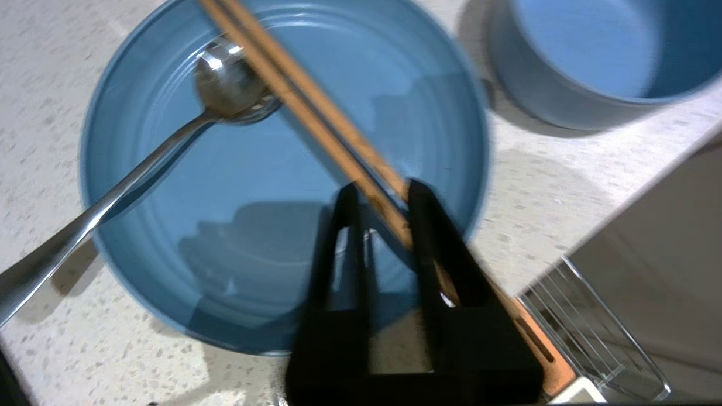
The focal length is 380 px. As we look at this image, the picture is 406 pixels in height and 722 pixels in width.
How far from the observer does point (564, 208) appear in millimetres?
220

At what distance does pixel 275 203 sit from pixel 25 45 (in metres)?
0.199

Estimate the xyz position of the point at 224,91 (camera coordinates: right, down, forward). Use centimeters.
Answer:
(-7.8, -6.3, 21.5)

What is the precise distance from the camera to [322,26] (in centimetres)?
22.9

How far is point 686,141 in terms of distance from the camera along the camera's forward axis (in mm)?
226

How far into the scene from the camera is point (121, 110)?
0.706ft

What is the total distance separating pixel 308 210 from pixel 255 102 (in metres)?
0.069

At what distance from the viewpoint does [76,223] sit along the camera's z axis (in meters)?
0.180

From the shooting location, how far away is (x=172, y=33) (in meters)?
0.221

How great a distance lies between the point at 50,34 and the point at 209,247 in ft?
0.605

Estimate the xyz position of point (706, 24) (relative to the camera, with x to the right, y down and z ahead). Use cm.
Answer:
(17.7, -9.2, 19.5)

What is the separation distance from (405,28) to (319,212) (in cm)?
11.7

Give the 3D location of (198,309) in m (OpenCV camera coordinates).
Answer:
(-0.082, 0.053, 0.186)

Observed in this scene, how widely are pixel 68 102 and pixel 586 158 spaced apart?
12.59 inches

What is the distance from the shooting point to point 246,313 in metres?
0.190

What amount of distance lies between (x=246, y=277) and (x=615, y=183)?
21.8 centimetres

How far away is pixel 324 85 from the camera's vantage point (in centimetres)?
22.5

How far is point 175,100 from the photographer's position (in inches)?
8.81
